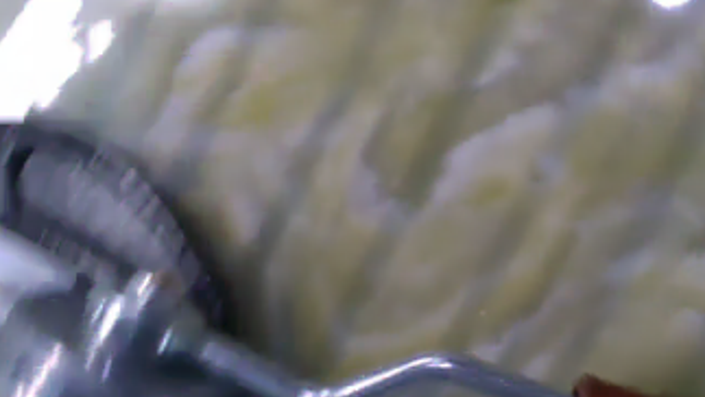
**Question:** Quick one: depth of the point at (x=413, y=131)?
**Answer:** approximately 0.363 meters

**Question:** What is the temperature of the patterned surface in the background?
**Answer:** The temperature of the surface cannot be determined from the photo.

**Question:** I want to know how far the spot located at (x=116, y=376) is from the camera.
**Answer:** approximately 0.296 meters

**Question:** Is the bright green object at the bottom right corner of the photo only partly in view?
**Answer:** The object at the bottom right corner is partly in view, but it is reddish-brown rather than bright green.

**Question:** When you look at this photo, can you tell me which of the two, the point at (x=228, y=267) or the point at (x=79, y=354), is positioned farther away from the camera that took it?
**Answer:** the point at (x=228, y=267)

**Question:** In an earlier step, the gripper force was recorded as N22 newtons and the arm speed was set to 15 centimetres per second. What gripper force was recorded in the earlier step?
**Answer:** N22 newtons

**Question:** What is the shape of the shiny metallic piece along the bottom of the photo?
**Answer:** A thin, bent rod

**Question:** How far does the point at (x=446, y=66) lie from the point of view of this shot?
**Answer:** approximately 0.361 meters

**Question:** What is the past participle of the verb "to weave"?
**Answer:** Woven

